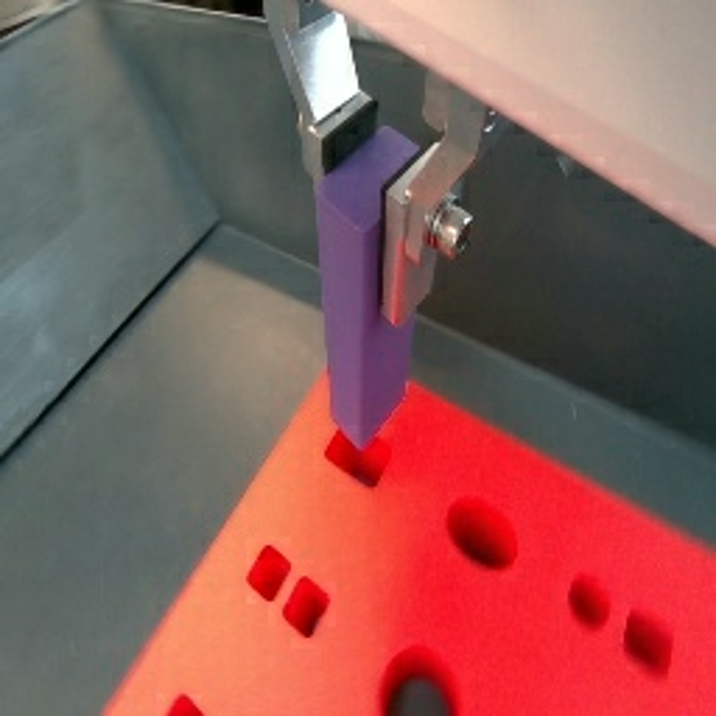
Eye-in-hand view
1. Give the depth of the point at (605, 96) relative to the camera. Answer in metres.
The estimated depth of the point at (605, 96) from the camera is 0.062 m.
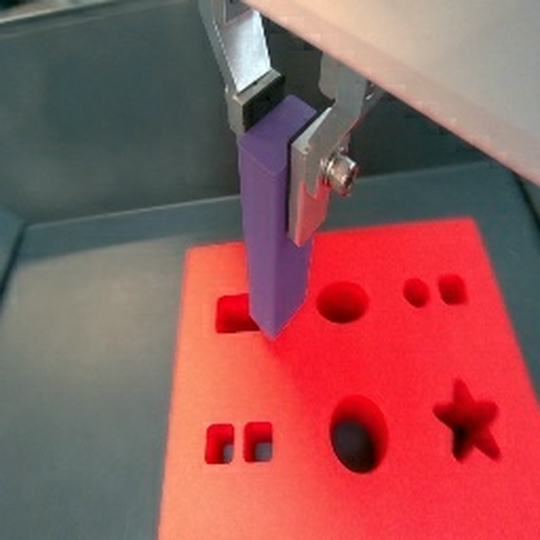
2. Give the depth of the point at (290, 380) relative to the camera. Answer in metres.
The estimated depth of the point at (290, 380) from the camera is 0.221 m.
